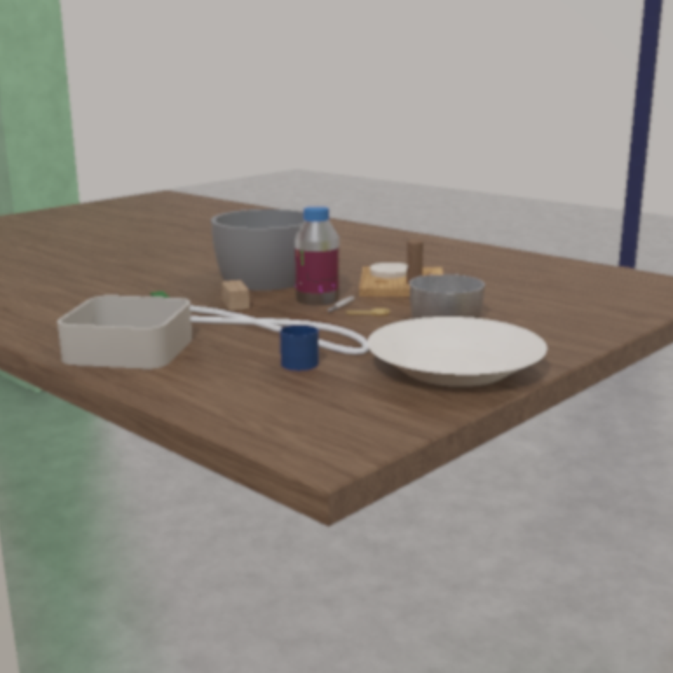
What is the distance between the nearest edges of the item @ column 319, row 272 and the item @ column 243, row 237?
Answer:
0.029 m.
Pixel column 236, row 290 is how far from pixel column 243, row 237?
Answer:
0.092 m.
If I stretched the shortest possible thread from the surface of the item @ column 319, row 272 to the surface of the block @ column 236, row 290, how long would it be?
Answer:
0.061 m.
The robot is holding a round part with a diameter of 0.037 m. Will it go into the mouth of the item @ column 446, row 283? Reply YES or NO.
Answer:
YES.
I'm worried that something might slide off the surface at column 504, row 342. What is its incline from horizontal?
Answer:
32°.
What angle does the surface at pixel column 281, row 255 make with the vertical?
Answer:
7°.
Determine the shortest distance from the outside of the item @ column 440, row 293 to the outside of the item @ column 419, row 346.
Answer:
0.042 m.
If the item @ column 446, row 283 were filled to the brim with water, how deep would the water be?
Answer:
0.035 m.
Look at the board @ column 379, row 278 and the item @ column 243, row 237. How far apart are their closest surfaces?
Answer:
0.065 m.
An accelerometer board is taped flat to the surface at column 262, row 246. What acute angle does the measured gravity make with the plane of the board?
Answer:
4°.
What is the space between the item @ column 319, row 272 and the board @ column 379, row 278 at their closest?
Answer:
0.027 m.
